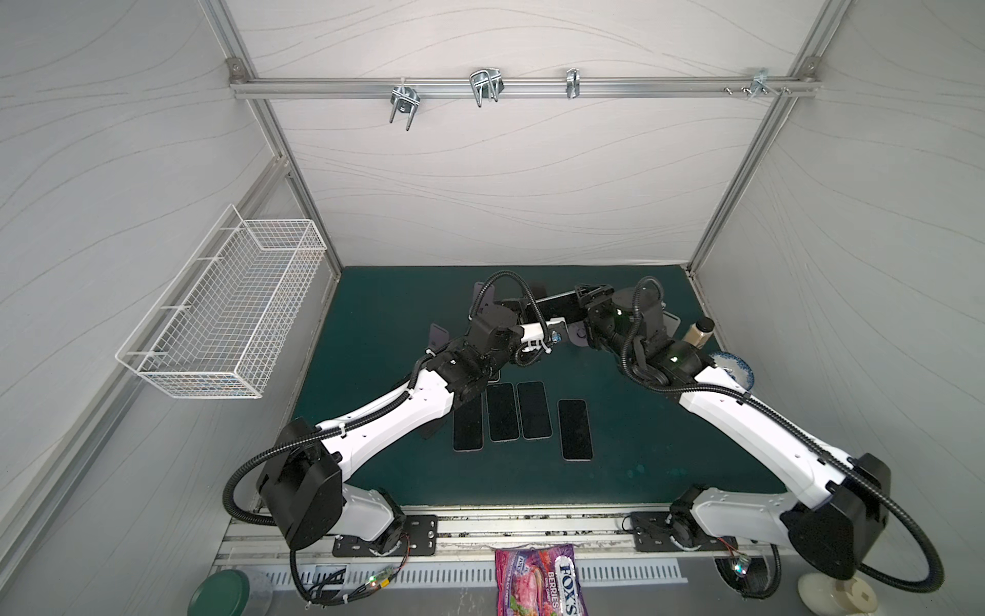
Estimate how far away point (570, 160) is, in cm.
97.5
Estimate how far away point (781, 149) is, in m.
0.909
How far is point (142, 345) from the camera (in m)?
0.571
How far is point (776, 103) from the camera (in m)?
0.868
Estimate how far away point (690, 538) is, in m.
0.659
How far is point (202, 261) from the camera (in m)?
0.692
